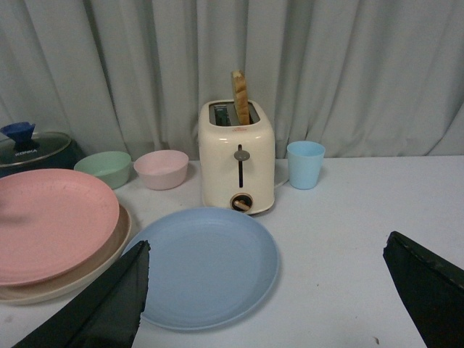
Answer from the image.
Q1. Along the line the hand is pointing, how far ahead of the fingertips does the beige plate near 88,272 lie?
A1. roughly 20.8 centimeters

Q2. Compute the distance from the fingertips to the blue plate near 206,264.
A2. roughly 34.5 centimeters

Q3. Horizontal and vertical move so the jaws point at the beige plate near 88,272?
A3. left by 21.3 centimeters, down by 25.0 centimeters

